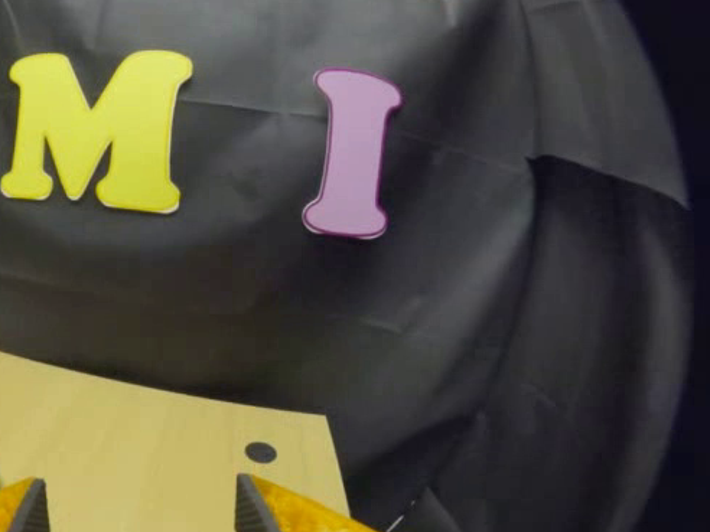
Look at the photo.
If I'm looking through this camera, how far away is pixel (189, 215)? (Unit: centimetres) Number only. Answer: 72.5
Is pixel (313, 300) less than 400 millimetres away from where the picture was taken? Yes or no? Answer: no
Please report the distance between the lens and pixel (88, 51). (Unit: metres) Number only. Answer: 0.636
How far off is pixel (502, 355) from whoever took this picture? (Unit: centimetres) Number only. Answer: 98.5
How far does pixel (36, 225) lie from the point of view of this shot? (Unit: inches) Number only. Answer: 26.4
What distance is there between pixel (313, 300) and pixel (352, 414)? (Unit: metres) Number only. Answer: 0.301
